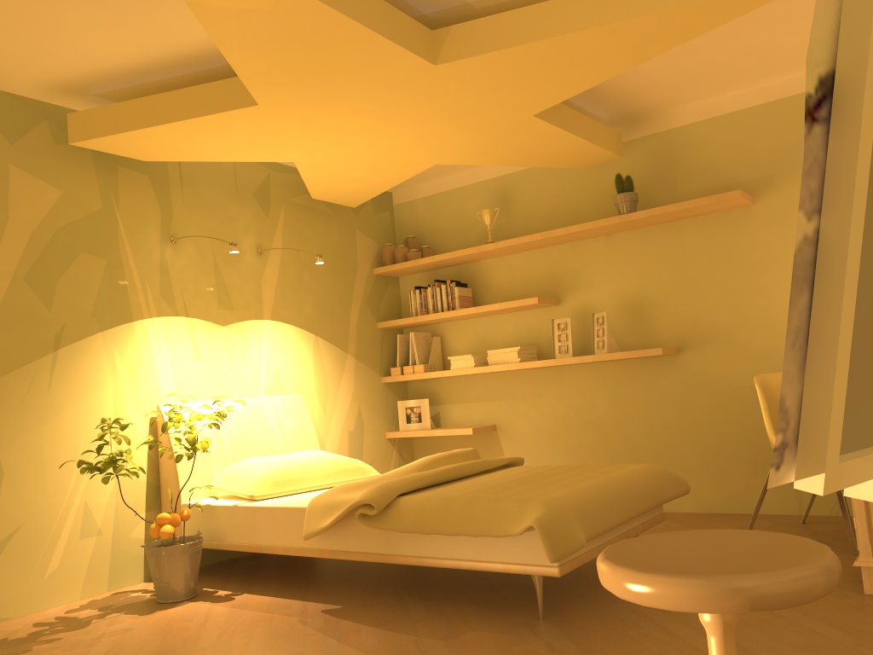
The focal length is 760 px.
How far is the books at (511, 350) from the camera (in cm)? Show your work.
Edge pixels: (487, 351), (537, 349)
Physical span ≈ 33.0 cm
Span in pixels = √((537 − 487)² + (351 − 349)²) = 50 px
Depth = focal length × physical span ÷ span in pixels = 760 × 33.0 ÷ 50 = 501.6 cm
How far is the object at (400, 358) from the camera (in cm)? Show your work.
Edge pixels: (405, 336), (397, 376)
Physical span ≈ 30.1 cm
Span in pixels = √((405 − 397)² + (376 − 336)²) = 41 px
Depth = focal length × physical span ÷ span in pixels = 760 × 30.1 ÷ 41 = 558.0 cm
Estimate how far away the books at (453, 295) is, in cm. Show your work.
Edge pixels: (454, 280), (451, 310)
Physical span ≈ 21.4 cm
Span in pixels = √((454 − 451)² + (310 − 280)²) = 30 px
Depth = focal length × physical span ÷ span in pixels = 760 × 21.4 ÷ 30 = 542.1 cm
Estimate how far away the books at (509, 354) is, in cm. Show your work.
Edge pixels: (487, 356), (537, 353)
Physical span ≈ 32.7 cm
Span in pixels = √((537 − 487)² + (356 − 353)²) = 50 px
Depth = focal length × physical span ÷ span in pixels = 760 × 32.7 ÷ 50 = 497.0 cm
